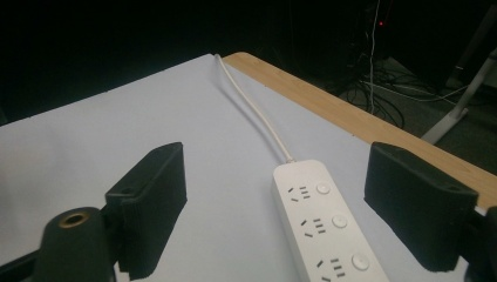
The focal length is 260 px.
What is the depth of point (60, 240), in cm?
5.2
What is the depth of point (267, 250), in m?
0.271
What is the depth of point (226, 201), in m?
0.316
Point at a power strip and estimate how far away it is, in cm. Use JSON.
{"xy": [333, 255], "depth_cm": 23.5}
